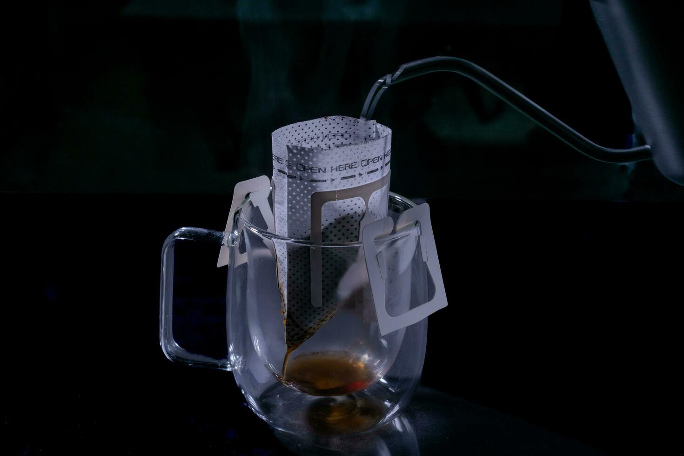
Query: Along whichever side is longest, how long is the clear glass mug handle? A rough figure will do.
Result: approximately 63 millimetres
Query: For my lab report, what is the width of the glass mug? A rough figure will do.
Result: approximately 125 millimetres
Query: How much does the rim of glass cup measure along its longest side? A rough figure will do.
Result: approximately 75 millimetres
